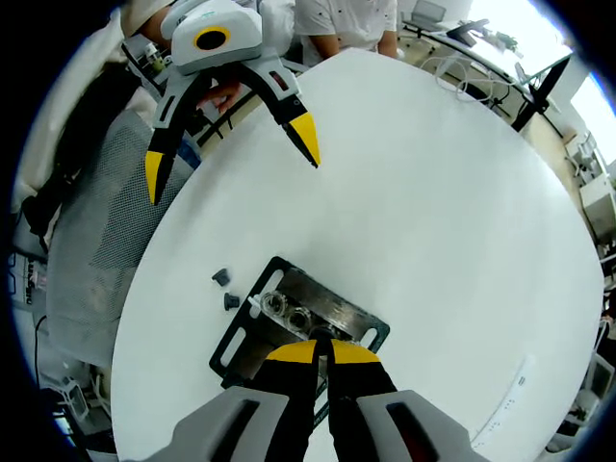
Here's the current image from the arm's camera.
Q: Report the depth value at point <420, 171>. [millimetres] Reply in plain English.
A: That's 223 mm.
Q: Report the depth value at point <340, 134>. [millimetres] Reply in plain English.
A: That's 243 mm.
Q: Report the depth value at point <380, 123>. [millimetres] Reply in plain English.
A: That's 247 mm.
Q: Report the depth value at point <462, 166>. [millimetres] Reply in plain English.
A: That's 224 mm.
